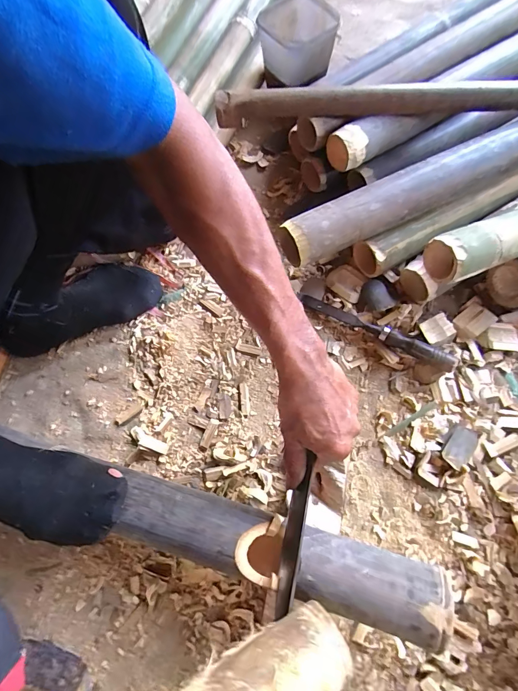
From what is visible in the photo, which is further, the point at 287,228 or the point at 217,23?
the point at 217,23

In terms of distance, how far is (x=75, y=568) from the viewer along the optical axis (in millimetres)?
453

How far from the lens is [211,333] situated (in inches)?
21.28

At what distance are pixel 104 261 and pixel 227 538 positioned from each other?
17.76 inches

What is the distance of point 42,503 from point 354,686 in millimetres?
414

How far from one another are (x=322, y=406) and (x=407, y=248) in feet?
0.997

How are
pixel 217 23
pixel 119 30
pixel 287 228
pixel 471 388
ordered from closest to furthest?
pixel 119 30 < pixel 287 228 < pixel 471 388 < pixel 217 23

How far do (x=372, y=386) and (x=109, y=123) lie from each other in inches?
17.34

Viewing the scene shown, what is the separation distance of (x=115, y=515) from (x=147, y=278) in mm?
345

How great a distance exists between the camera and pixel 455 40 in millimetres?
534

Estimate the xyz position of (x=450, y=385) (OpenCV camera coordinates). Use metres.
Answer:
(0.278, 0.058, 0.499)

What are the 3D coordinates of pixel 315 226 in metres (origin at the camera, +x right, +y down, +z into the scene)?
(0.073, -0.153, 0.441)

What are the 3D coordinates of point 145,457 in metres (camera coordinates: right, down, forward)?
(-0.162, 0.159, 0.490)

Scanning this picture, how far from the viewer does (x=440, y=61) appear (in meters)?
0.534

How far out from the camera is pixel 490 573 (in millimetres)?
424

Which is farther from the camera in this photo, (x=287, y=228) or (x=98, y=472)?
(x=287, y=228)

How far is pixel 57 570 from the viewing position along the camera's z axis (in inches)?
17.84

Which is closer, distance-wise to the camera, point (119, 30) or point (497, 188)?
point (119, 30)

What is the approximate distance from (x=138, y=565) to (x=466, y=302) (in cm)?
59.7

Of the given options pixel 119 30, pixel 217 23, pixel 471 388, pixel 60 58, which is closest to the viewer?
pixel 60 58

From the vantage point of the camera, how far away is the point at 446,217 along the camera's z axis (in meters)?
0.516

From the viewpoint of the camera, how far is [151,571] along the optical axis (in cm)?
44.7

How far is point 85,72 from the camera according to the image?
0.641 ft
